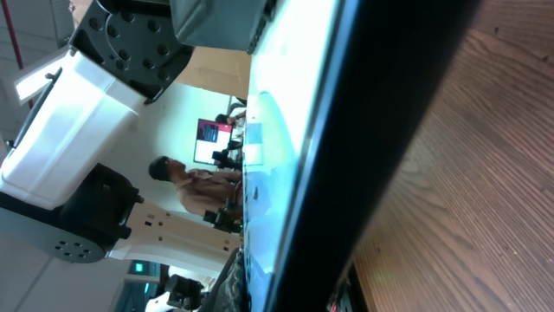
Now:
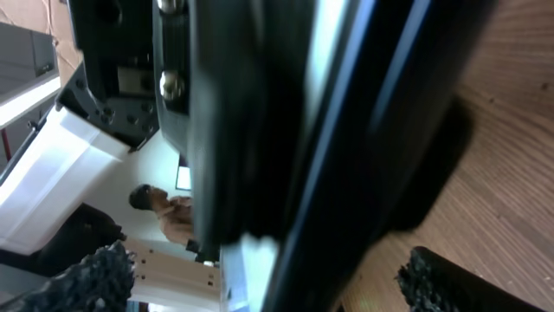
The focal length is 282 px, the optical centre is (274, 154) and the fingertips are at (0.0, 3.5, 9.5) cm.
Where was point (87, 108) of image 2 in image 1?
[102, 53]
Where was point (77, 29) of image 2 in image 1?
out of view
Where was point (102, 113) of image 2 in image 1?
[118, 59]
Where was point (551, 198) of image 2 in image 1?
out of view
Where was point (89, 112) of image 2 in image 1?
[104, 57]
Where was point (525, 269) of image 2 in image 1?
out of view
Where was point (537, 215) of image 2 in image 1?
out of view
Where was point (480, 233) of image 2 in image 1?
[517, 207]
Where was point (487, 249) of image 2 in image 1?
[525, 223]
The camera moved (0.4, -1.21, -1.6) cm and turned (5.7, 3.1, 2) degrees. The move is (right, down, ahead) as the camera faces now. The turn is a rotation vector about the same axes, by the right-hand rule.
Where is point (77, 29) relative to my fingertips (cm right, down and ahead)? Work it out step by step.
In image 1: out of view, so can't triangulate
Depth by eye ≈ 8.7 cm
Right of the camera ≈ -6.2 cm
Down from the camera ≈ -4.0 cm
From the fingertips = (right, down, depth) - fingertips = (-6.2, -4.0, 8.7) - (0.0, 3.5, 9.5) = (-6.2, -7.5, -0.8) cm
Would the fingertips close on that exact spot? no
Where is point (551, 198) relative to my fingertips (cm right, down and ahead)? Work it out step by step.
In image 1: out of view, so can't triangulate
Depth by eye ≈ 20.8 cm
Right of the camera ≈ 20.7 cm
Down from the camera ≈ 3.2 cm
From the fingertips = (right, down, depth) - fingertips = (20.7, 3.2, 20.8) - (0.0, 3.5, 9.5) = (20.7, -0.3, 11.3) cm
Would the fingertips close on that exact spot? no
